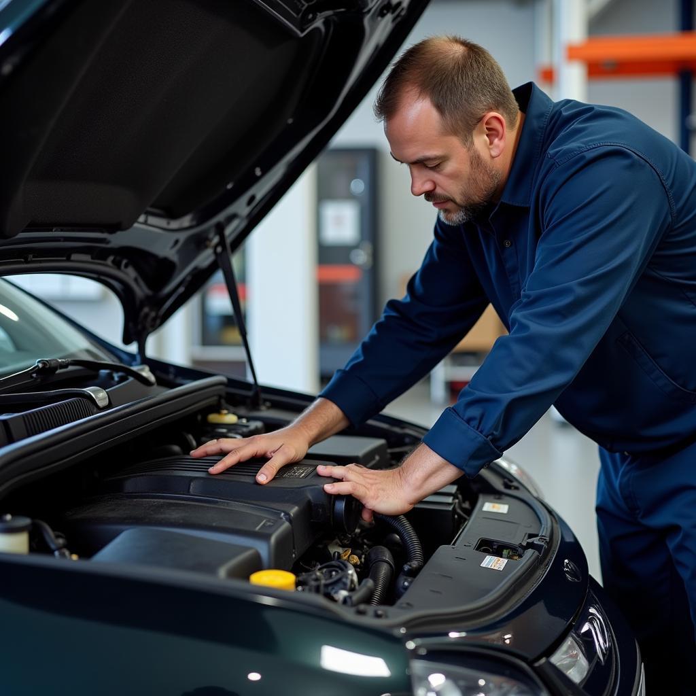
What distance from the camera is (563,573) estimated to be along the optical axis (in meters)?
1.31

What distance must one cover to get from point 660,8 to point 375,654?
301 inches

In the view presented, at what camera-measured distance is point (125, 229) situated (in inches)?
67.7

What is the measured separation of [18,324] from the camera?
1739 millimetres

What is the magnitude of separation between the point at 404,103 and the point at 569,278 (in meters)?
0.43

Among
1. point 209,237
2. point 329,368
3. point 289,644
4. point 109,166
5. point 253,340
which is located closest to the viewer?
point 289,644

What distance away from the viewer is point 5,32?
971 mm

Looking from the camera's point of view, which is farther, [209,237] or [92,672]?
[209,237]

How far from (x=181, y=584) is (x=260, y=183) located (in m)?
1.17

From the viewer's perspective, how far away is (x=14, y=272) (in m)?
1.50

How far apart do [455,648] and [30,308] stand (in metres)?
1.31

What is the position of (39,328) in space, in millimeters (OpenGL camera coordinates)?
(-699, 44, -1787)

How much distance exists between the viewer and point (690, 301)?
145 centimetres

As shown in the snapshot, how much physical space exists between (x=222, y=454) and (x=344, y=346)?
18.7 ft

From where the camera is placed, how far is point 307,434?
5.26 feet

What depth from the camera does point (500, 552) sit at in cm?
137

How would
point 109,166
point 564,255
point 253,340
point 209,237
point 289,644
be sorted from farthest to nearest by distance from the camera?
point 253,340 → point 209,237 → point 109,166 → point 564,255 → point 289,644

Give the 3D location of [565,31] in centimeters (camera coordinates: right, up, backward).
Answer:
(150, 218, -545)

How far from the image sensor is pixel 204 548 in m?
1.06

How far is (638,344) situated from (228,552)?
0.84 m

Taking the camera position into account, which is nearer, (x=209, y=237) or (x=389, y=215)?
(x=209, y=237)

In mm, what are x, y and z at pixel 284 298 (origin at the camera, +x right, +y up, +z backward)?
(-391, 307, -4852)

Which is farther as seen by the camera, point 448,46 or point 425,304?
point 425,304
